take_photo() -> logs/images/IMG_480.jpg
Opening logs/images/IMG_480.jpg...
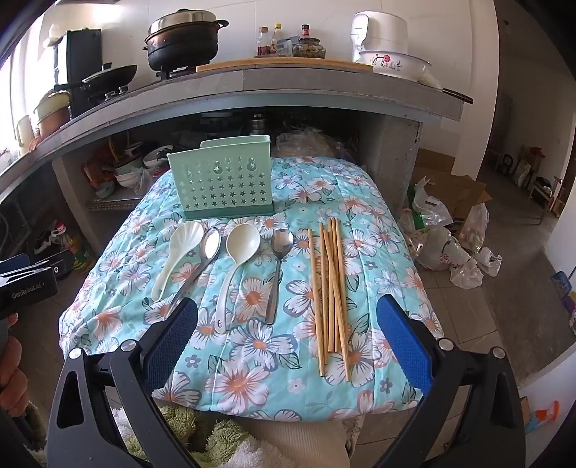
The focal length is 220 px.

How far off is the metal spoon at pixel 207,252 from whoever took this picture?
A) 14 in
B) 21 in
A
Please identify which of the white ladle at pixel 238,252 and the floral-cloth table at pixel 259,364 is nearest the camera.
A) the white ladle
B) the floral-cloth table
B
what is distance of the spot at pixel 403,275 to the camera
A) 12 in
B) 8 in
A
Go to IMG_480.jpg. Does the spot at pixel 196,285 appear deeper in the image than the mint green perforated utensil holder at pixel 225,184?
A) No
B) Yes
A
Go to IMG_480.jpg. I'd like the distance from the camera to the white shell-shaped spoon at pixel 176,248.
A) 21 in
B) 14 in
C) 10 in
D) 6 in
B
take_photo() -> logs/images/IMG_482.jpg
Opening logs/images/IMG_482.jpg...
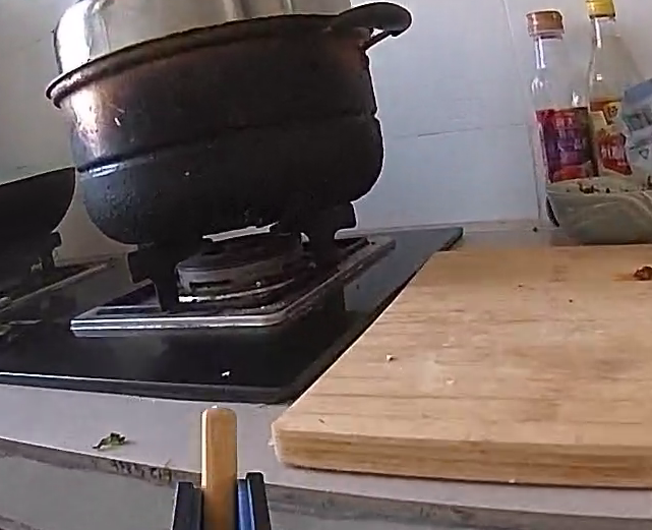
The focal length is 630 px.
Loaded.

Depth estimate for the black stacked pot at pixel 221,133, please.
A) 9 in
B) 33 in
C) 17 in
C
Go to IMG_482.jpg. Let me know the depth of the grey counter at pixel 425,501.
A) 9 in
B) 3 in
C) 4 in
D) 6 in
A
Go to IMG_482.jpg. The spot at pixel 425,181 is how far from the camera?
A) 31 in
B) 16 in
A
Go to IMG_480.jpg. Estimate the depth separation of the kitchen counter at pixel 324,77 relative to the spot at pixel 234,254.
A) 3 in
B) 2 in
A
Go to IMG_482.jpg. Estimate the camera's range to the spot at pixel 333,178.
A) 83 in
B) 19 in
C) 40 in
B
